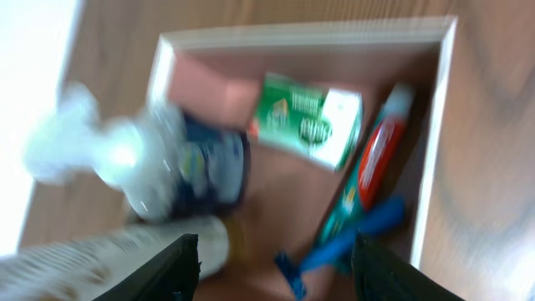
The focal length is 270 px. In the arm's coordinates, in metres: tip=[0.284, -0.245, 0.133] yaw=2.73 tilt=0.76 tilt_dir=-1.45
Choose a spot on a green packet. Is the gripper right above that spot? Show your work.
Green packet: pixel (307, 120)
Spot straight below the gripper: (338, 223)
Offset right in the image ≈ -0.020 m
Offset up in the image ≈ 0.080 m
Image right, in the arm's axes = (cos(yaw), sin(yaw)) = (cos(2.73), sin(2.73)) = (-0.916, 0.400)
Image up, in the arm's axes = (-sin(yaw), cos(yaw)) = (-0.400, -0.916)
Move = offset right × image right + offset up × image up = -0.020 × (-0.916, 0.400) + 0.080 × (-0.400, -0.916) = (-0.014, -0.081) m
New position = tip + move = (0.284, -0.245) + (-0.014, -0.081) = (0.270, -0.326) m
Distance to move = √((-0.014)² + (-0.081)²) = 0.082 m
Lined up (within 0.02 m)? 0.082 ≥ 0.02, so no
